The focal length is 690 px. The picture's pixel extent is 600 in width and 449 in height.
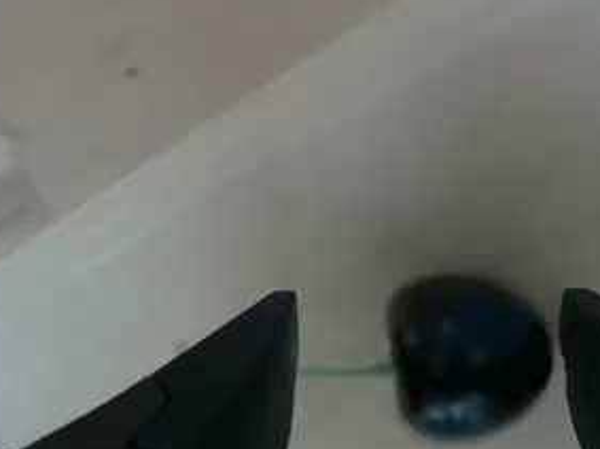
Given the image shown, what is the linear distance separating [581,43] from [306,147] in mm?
47

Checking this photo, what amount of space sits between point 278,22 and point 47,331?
7.1 cm

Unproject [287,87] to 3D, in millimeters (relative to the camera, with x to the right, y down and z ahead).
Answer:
(-2, -23, 113)

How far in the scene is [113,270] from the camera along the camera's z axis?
0.126 metres

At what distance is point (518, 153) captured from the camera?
0.352 feet

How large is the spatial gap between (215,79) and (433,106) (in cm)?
3.7

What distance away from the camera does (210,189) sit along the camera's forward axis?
0.120m

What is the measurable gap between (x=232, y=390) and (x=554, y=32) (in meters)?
0.073

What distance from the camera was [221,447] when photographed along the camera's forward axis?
2.65 inches

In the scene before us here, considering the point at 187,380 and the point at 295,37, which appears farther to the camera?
the point at 295,37

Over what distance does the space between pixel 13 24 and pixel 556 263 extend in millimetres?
101

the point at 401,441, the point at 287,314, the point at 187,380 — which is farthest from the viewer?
the point at 401,441

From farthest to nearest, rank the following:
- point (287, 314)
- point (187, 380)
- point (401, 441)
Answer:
1. point (401, 441)
2. point (287, 314)
3. point (187, 380)

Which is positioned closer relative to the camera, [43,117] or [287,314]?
[287,314]

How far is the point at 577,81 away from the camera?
0.103 m

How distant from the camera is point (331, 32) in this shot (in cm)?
11.0

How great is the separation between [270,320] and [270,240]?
28 millimetres

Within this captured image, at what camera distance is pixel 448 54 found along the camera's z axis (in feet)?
0.350

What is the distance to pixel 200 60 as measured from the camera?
0.116 meters

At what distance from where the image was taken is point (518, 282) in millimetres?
111

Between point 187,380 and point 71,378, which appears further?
point 71,378

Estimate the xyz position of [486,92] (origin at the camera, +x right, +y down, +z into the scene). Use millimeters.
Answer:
(30, -21, 107)

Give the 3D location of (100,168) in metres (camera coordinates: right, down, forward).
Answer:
(-0.035, -0.010, 0.123)
